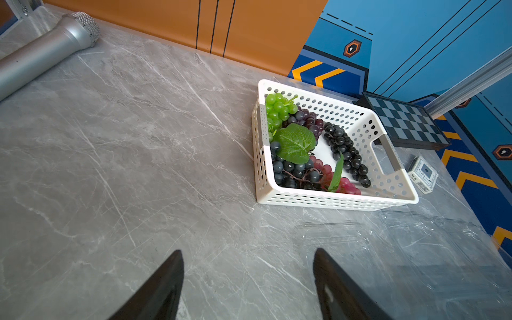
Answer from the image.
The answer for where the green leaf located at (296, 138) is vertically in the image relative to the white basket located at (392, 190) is up.
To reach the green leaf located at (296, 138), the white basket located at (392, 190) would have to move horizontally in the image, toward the left.
